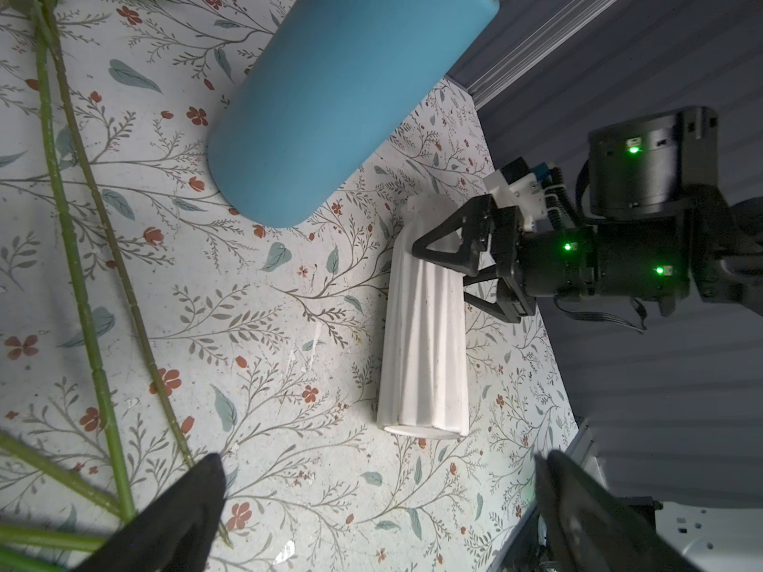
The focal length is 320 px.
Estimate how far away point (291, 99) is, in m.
0.19
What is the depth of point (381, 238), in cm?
38.7
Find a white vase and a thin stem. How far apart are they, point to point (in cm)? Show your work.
White vase: at (425, 374), depth ≈ 27.4 cm
Thin stem: at (2, 533), depth ≈ 14.3 cm
Offset across the image ≈ 20.9 cm
Depth offset = 27.4 − 14.3 = 13.1 cm
Straight-line distance = √(offset across the image² + depth offset²) = √(20.9² + 13.1²) = 24.7 cm
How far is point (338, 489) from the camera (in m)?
0.26
